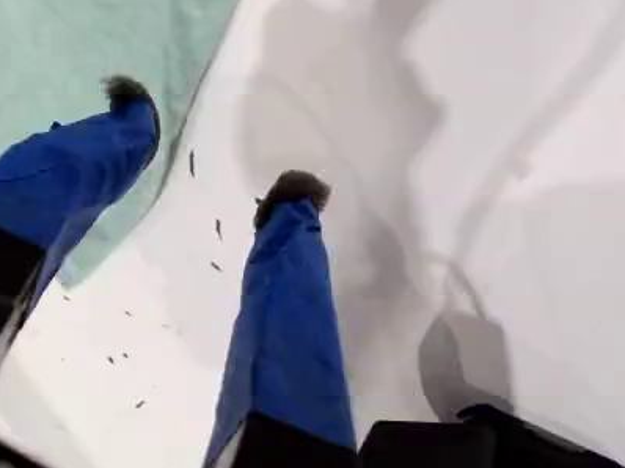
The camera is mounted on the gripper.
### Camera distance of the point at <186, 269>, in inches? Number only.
12.5

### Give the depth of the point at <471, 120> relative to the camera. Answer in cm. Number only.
27.4

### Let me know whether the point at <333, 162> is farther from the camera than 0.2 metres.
Yes

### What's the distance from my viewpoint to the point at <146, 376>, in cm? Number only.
33.4

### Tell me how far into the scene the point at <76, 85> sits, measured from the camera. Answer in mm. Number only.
314

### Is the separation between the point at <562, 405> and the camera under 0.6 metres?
Yes

